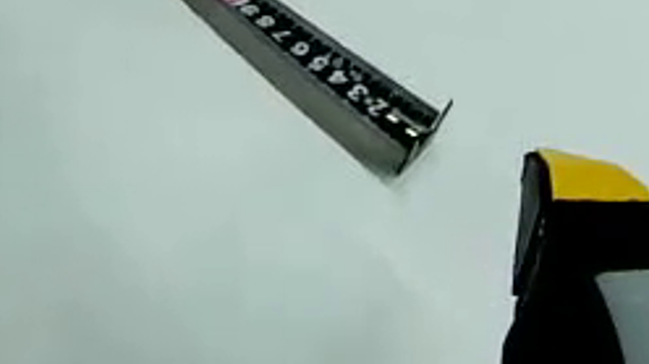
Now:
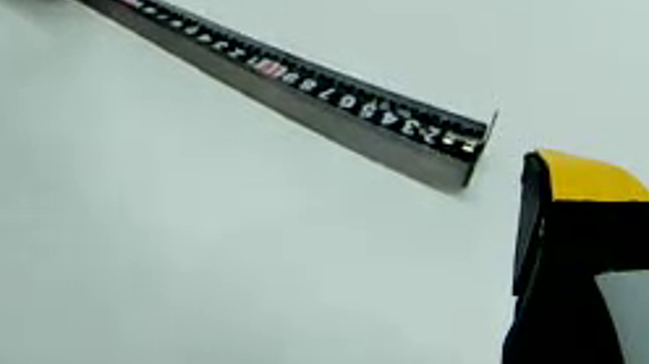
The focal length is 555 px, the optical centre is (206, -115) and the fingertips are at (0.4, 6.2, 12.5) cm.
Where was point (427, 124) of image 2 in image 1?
[377, 94]
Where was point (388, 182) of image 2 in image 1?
[319, 146]
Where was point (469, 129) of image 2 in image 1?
[418, 112]
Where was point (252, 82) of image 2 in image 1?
[211, 7]
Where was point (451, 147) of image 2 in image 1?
[393, 126]
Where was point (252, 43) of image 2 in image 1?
out of view
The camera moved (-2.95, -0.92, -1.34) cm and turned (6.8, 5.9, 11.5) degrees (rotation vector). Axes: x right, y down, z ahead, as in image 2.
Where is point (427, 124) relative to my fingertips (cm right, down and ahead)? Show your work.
In image 1: (377, 94)
Lens distortion: too large to triangulate
Depth by eye ≈ 19.6 cm
Right of the camera ≈ 8.9 cm
Down from the camera ≈ 9.6 cm
From the fingertips = (right, down, depth) - fingertips = (8.9, 9.6, 19.6) - (0.4, 6.2, 12.5) = (8.5, 3.4, 7.1) cm
Between the fingers? no
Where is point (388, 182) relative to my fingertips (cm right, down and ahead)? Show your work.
In image 1: (319, 146)
Lens distortion: too large to triangulate
Depth by eye ≈ 19.0 cm
Right of the camera ≈ 7.2 cm
Down from the camera ≈ 11.8 cm
From the fingertips = (right, down, depth) - fingertips = (7.2, 11.8, 19.0) - (0.4, 6.2, 12.5) = (6.8, 5.6, 6.5) cm
Between the fingers? no
